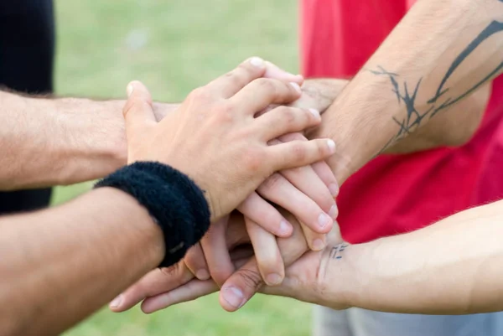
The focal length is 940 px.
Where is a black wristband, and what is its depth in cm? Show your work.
Position in the image: (166, 204)
Edge pixels: (130, 165), (199, 239)
Size in pixels = sqrt((199 - 130)^2 + (239 - 165)^2) = 101 px
Physical size ≈ 7.2 cm
Distance = focal length * physical size / size in pixels = 940 * 7.2 / 101 = 67.0 cm
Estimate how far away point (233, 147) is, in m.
0.755
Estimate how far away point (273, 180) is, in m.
0.783
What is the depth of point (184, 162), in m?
0.734
